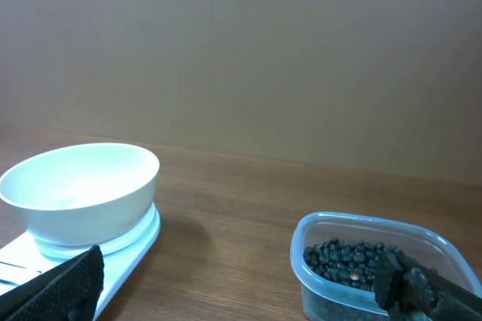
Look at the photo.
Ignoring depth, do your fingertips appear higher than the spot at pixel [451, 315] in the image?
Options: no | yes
yes
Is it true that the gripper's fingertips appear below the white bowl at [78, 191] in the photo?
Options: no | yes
yes
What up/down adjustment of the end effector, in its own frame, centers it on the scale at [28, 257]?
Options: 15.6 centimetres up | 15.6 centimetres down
15.6 centimetres down
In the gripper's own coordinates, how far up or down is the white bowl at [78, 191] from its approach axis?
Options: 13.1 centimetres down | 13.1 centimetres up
13.1 centimetres down
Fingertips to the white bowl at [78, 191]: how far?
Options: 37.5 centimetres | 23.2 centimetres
37.5 centimetres
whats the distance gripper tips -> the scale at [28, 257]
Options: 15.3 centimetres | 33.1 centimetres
33.1 centimetres
